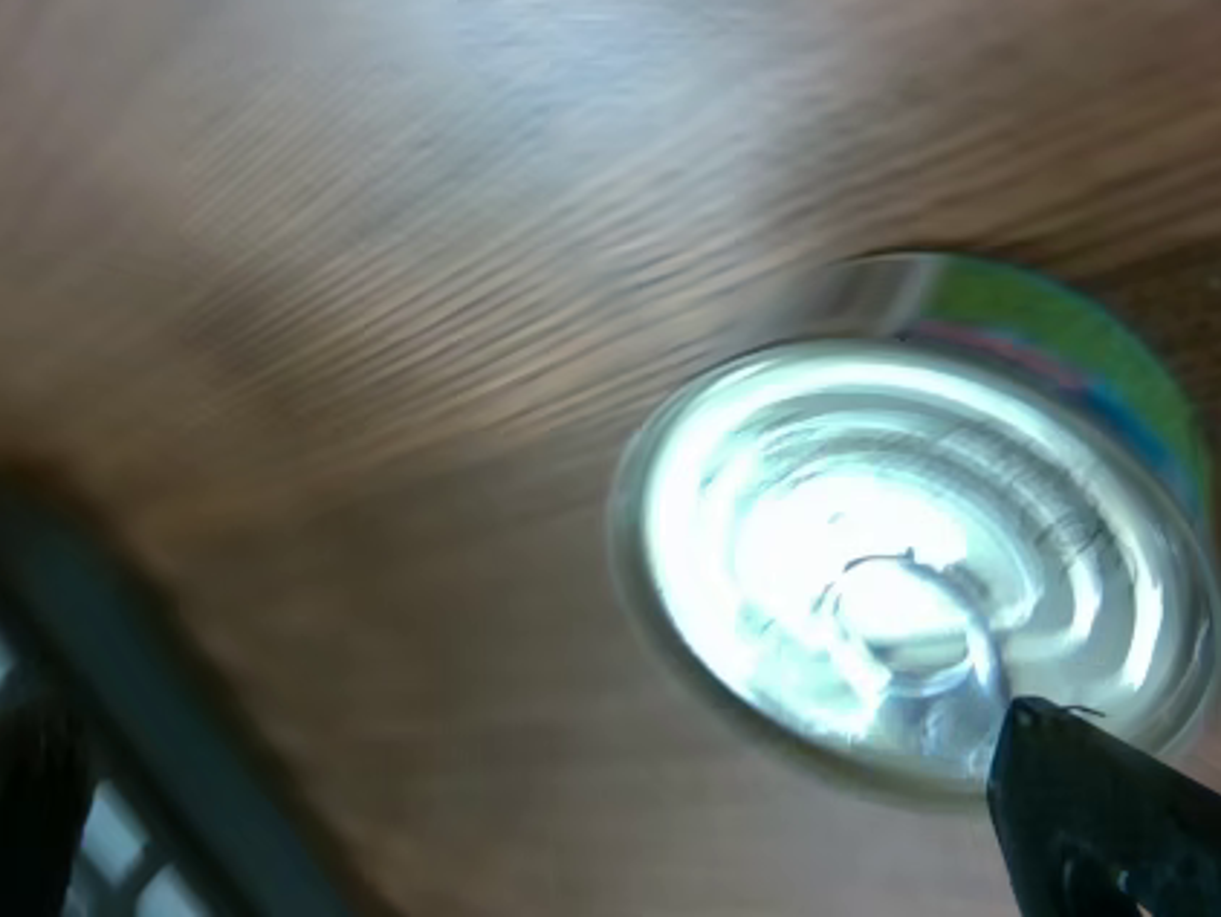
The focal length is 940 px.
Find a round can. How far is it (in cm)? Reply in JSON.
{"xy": [912, 507], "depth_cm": 11.2}
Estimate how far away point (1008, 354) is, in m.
0.108
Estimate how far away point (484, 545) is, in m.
0.212
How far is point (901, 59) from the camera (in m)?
0.122
